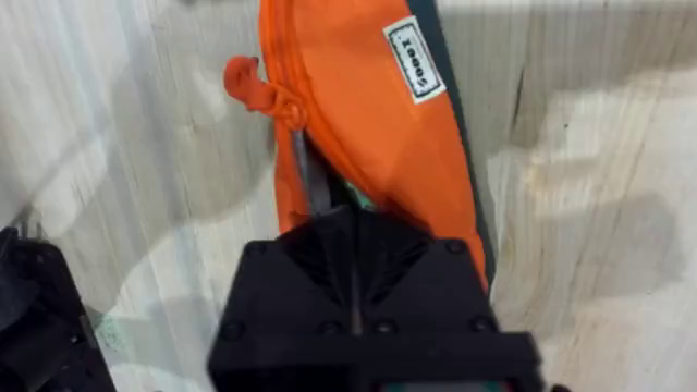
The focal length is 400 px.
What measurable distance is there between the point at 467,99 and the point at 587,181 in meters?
0.083

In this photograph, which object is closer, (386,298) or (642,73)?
(386,298)

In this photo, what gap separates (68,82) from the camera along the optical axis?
28.9 centimetres

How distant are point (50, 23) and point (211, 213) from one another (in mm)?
169

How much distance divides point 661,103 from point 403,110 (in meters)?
0.140

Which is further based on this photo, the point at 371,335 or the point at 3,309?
the point at 3,309

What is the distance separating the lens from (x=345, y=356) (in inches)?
4.37

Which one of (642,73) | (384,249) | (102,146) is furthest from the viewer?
(102,146)

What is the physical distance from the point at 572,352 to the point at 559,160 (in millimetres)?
143

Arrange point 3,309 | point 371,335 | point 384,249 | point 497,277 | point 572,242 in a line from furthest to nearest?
point 3,309, point 497,277, point 572,242, point 384,249, point 371,335

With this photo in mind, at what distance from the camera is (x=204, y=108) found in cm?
27.1

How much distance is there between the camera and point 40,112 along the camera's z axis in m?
0.307

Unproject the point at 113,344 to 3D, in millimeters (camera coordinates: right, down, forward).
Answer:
(-246, 159, 409)

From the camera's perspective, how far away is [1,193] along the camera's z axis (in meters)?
0.357

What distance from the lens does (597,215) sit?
234 mm

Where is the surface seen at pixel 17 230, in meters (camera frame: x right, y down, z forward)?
(-0.314, 0.038, 0.372)

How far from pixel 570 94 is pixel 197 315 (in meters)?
0.337

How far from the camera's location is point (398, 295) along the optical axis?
13.8cm

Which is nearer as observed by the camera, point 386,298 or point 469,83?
point 386,298

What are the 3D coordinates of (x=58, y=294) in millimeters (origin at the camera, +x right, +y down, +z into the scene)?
(-281, 100, 379)

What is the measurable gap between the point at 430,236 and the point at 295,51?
0.092 metres

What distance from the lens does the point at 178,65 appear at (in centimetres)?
26.3

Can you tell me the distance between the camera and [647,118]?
20.8cm
